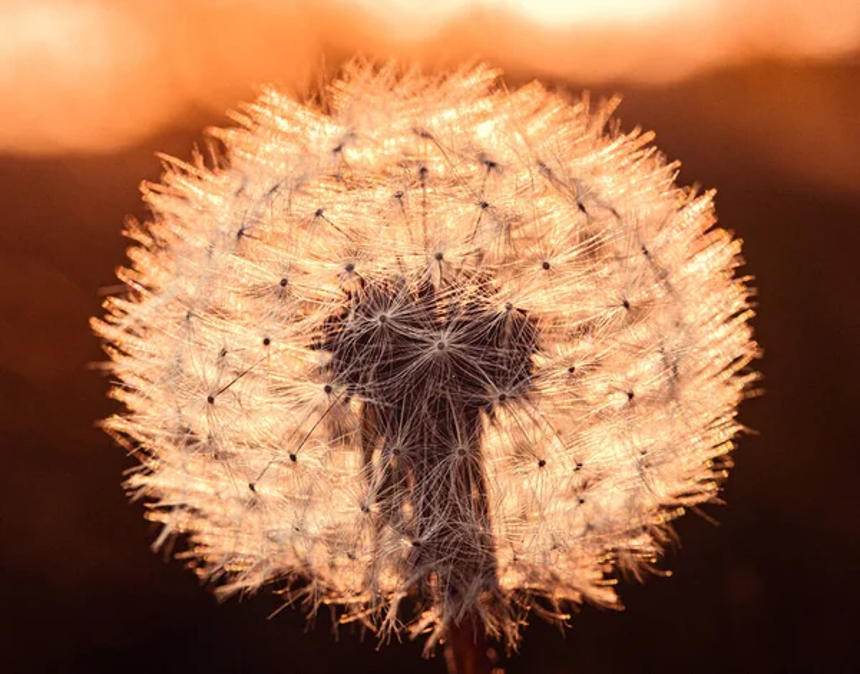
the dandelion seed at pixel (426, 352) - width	44 millimeters
